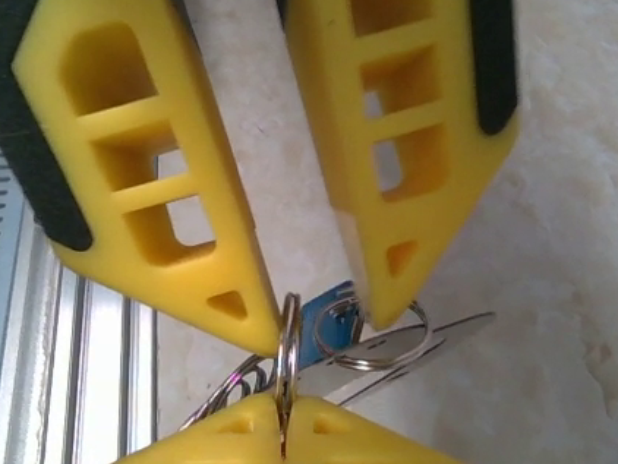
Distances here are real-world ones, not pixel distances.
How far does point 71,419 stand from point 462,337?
0.778 feet

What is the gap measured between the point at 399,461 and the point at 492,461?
29.5cm

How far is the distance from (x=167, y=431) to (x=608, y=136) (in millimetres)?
393

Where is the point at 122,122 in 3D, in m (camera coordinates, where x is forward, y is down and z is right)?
(0.074, -0.014, -0.024)

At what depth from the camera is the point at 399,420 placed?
338 millimetres

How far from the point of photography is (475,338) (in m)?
0.368

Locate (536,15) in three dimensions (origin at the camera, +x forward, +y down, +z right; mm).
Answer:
(529, -199, 209)

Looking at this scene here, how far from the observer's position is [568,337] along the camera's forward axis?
1.228ft

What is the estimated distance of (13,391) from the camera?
32.4cm

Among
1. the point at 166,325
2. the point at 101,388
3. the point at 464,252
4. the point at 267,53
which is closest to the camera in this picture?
the point at 101,388

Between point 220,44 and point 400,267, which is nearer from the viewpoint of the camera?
point 400,267

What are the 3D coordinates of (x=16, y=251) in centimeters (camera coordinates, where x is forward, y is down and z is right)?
(36.5, 1.2, -19.0)

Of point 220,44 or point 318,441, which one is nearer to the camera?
point 318,441

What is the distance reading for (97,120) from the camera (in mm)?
73

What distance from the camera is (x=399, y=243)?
3.62 inches

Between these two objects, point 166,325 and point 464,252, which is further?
point 464,252

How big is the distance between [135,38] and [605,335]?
1.253 ft

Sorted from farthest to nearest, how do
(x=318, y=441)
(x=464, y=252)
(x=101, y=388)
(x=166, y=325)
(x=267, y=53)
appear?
1. (x=267, y=53)
2. (x=464, y=252)
3. (x=166, y=325)
4. (x=101, y=388)
5. (x=318, y=441)

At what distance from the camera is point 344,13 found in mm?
73

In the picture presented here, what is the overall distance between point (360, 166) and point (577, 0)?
0.565 meters

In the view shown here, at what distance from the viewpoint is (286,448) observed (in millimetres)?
74

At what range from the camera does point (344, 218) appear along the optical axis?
93mm

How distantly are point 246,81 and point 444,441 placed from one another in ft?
0.973
